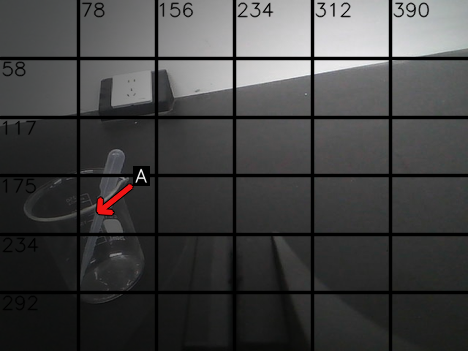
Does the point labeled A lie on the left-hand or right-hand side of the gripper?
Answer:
Left.
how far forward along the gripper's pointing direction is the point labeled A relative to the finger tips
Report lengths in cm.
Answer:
15.2 centimeters.
